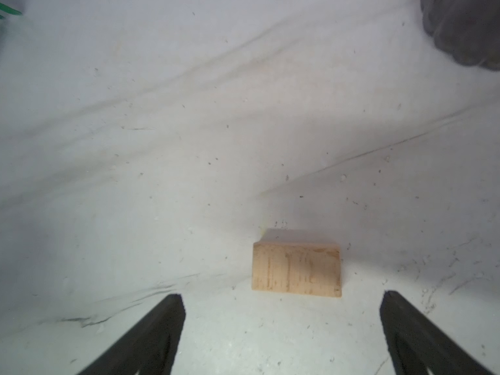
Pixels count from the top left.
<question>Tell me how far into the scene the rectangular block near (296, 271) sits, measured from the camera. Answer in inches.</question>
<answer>The camera is 5.7 inches from the rectangular block near (296, 271).</answer>
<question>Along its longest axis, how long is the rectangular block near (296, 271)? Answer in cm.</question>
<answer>About 5.9 centimetres, I think.</answer>
